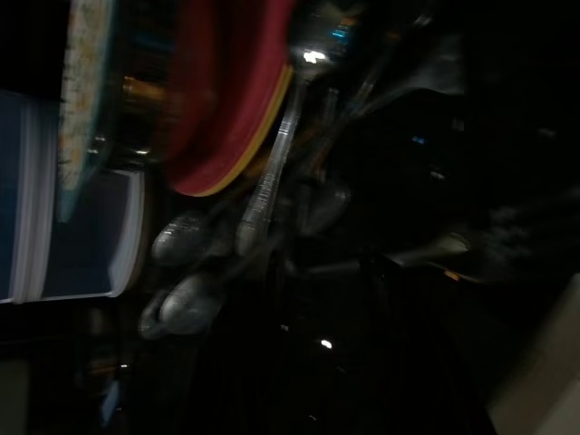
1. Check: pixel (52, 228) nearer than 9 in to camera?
no
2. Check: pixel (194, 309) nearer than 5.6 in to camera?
no
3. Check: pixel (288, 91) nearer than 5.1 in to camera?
no
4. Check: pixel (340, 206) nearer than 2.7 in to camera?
no
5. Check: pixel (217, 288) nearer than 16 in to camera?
yes
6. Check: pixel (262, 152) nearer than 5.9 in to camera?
no
